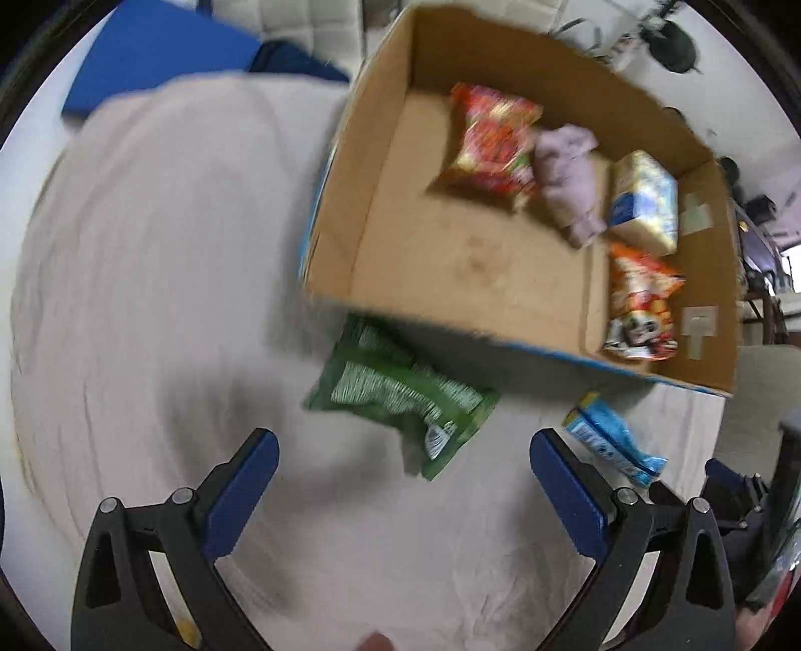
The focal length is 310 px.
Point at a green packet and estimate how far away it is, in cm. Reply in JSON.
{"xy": [371, 376], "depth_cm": 20.0}
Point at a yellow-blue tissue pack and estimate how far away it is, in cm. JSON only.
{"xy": [644, 218], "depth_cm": 19.7}
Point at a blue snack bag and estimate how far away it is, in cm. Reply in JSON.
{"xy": [593, 423], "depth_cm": 23.2}
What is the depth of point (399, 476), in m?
0.223
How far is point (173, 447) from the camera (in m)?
0.206
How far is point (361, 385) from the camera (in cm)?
20.1
